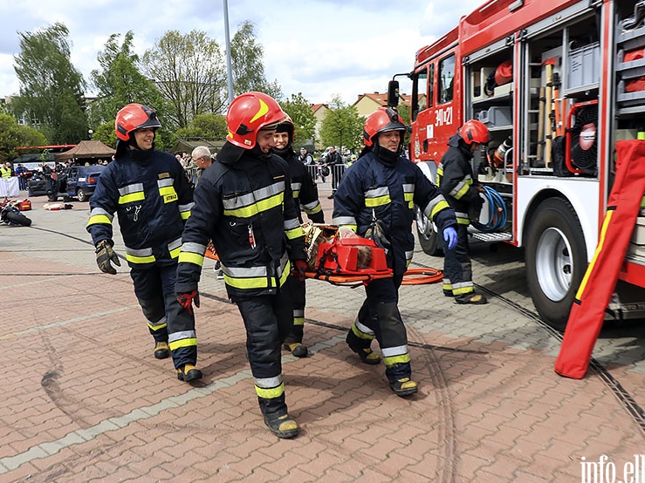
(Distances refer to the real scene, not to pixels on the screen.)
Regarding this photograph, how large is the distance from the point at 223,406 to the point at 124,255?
714 cm

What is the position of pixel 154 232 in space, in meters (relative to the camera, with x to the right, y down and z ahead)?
(-1.29, -0.07, 4.63)

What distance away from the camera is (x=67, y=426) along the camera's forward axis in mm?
3925

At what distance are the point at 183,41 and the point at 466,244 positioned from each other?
1664 inches

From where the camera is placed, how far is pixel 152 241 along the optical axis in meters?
4.64

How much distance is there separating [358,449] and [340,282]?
109cm

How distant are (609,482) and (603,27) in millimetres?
3322

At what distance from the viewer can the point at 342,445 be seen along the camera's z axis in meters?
3.53

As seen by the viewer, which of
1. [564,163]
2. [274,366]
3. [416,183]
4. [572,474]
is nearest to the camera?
[572,474]

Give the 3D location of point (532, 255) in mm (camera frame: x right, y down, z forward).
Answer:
(2010, 138, 5763)

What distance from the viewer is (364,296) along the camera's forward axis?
715cm

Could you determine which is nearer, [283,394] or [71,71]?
[283,394]

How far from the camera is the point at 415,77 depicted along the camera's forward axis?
977 centimetres

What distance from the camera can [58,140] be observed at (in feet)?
185

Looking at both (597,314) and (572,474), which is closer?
(572,474)

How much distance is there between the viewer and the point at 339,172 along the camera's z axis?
21055 mm

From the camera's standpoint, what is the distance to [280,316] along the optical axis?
3.91 metres

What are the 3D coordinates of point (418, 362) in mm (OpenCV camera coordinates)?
(772, 971, 4847)

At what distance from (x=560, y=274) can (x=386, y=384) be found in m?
2.20

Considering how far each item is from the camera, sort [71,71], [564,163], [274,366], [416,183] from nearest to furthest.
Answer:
[274,366]
[416,183]
[564,163]
[71,71]

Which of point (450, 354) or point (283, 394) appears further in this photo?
point (450, 354)

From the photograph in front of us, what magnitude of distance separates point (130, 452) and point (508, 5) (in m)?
5.61

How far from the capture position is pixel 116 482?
3.21 meters
